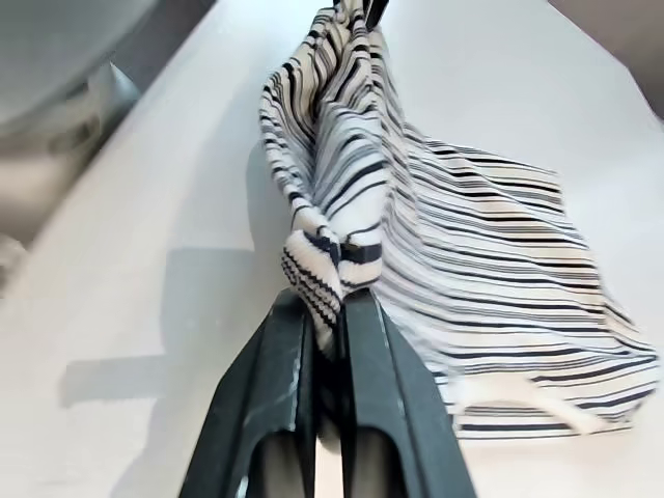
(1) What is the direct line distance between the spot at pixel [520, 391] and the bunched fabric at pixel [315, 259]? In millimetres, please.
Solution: Approximately 164 millimetres
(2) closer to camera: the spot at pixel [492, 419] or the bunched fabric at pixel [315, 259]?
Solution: The bunched fabric at pixel [315, 259]
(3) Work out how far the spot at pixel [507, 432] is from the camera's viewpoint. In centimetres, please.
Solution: Approximately 16.3 centimetres
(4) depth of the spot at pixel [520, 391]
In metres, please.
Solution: Approximately 0.173 metres
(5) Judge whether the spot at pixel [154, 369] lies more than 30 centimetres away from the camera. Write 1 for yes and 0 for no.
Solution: 0
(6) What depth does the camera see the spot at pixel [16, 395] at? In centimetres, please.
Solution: Approximately 10.8 centimetres
